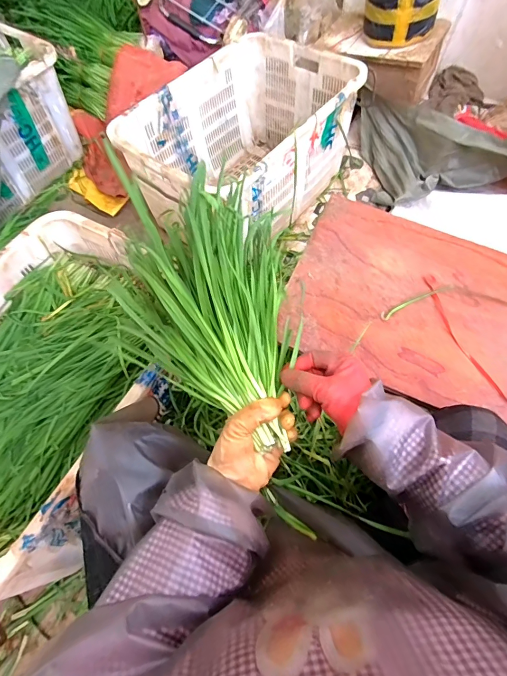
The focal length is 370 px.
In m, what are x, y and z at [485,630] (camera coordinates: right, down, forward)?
(0.154, 0.194, 0.242)

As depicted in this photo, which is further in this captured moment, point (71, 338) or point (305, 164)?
point (305, 164)

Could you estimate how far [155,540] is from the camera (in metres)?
0.370

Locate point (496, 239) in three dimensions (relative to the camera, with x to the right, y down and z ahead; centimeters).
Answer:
(82.1, -33.1, 123.2)

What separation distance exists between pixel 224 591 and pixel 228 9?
1.872 meters

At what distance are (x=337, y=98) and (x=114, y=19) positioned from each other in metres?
1.261

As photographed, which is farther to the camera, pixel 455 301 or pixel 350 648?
pixel 455 301

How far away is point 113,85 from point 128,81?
0.076 metres

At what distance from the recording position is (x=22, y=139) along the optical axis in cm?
119.7

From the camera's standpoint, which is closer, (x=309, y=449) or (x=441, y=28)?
(x=309, y=449)

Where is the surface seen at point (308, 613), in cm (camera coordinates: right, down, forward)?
(4.2, 21.0, 27.8)

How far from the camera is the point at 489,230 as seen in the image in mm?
1235

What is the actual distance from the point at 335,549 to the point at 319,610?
0.638ft

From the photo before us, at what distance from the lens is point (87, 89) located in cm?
153.8

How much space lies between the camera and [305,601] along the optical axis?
0.296 meters

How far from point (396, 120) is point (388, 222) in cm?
84.6

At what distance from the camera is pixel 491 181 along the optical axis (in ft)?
4.444

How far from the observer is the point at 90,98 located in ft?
5.040

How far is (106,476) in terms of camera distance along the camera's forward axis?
416 millimetres

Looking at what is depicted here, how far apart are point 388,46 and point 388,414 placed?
149.6 cm

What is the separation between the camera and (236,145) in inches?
58.68

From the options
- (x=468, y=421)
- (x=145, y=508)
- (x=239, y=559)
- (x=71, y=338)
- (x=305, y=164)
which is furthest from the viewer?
(x=305, y=164)

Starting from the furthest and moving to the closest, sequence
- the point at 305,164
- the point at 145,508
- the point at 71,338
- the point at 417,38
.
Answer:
the point at 417,38
the point at 305,164
the point at 71,338
the point at 145,508
